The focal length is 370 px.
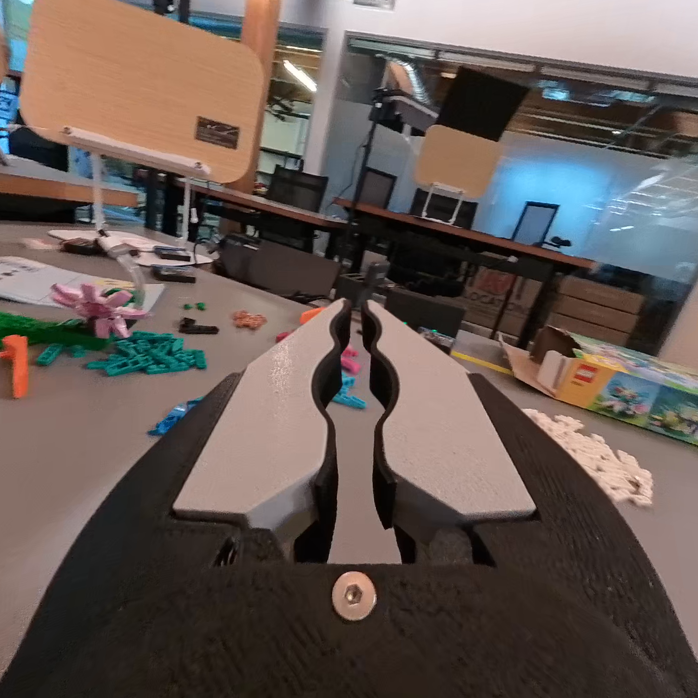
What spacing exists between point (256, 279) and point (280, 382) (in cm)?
68.9

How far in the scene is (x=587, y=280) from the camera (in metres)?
3.493

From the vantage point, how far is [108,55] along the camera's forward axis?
1.920 ft

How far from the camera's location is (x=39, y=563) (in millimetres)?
159

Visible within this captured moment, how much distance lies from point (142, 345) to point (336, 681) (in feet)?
1.155

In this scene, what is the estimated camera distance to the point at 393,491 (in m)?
0.072

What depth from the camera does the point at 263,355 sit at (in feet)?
0.338

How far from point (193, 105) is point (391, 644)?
2.540 ft

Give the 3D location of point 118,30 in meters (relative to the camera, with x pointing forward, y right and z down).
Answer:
(0.584, -0.365, -0.505)

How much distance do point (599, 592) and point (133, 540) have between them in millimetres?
72

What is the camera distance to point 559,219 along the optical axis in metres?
3.482

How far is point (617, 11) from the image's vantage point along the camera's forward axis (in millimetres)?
2849

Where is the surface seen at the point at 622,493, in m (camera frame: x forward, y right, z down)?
(0.300, 0.219, 0.115)

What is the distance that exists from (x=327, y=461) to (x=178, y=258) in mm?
678

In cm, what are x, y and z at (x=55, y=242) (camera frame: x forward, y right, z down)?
(59.6, -46.4, -16.9)

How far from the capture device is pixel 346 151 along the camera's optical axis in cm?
392.6

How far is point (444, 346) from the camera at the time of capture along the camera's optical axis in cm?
51.6

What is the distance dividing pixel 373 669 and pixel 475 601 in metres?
0.015
